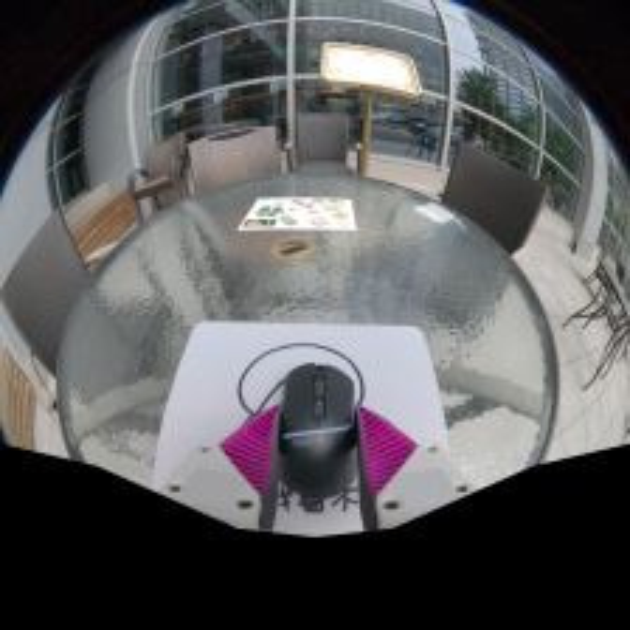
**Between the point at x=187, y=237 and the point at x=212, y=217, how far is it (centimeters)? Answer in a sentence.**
The point at x=212, y=217 and the point at x=187, y=237 sit about 8.0 cm from each other.

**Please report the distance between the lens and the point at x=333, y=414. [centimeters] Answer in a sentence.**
From the lens, the point at x=333, y=414 is about 14.4 cm away.

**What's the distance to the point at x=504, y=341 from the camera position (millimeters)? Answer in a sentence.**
The point at x=504, y=341 appears at a camera distance of 253 mm.

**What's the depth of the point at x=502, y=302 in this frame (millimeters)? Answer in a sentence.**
The point at x=502, y=302 sits 303 mm from the camera.

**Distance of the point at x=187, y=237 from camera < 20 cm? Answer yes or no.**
no

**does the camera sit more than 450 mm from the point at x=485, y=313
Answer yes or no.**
no

